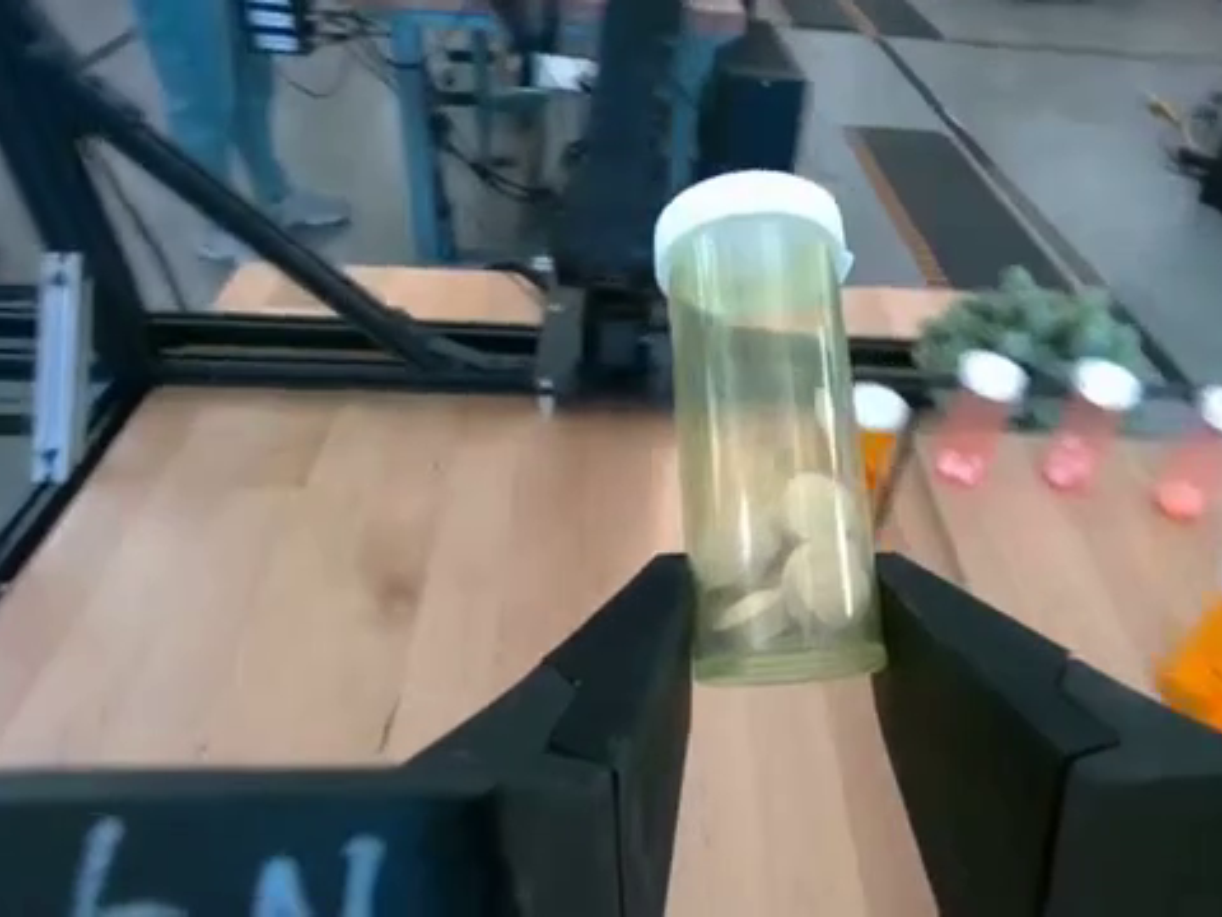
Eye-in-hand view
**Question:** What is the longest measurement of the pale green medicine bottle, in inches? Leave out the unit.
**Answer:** 2.6

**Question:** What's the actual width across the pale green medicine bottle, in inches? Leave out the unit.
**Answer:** 0.9

